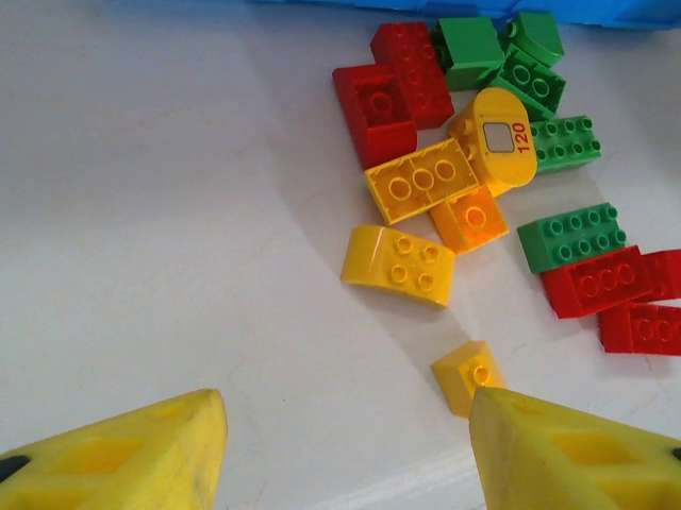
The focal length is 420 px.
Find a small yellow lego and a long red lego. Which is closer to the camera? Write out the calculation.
Small yellow lego: pixel (386, 259), depth ≈ 22.0 cm
Long red lego: pixel (585, 287), depth ≈ 25.4 cm
Compare the depths: 22.0 < 25.4
Answer: small yellow lego
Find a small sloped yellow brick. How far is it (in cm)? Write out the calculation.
Location: (466, 369)
Endpoints: (443, 393), (496, 363)
Apparent size = √((496 − 443)² + (393 − 363)²) = 61 px
Physical size ≈ 3.3 cm
Depth = focal length × physical size ÷ apparent size = 420 × 3.3 ÷ 61 = 22.7 cm
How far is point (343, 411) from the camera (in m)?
0.216
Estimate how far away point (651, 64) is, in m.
0.347
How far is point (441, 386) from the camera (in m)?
0.232
